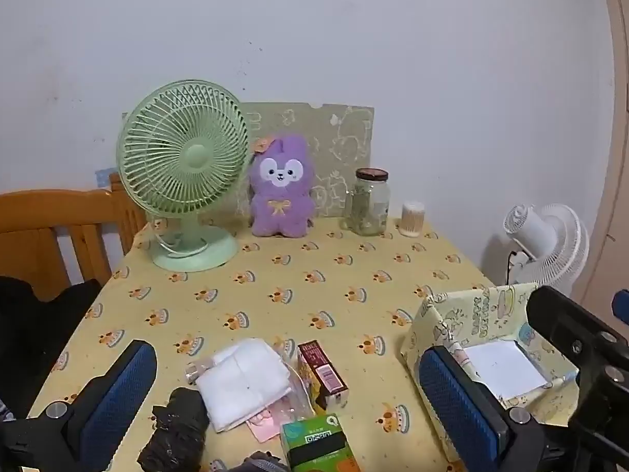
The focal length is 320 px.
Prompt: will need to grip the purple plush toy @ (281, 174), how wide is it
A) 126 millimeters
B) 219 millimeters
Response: A)

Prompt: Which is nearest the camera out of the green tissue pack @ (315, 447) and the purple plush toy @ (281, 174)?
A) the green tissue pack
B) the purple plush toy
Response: A)

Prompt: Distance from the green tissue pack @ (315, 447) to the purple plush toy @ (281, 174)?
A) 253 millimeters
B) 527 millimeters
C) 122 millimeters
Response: B)

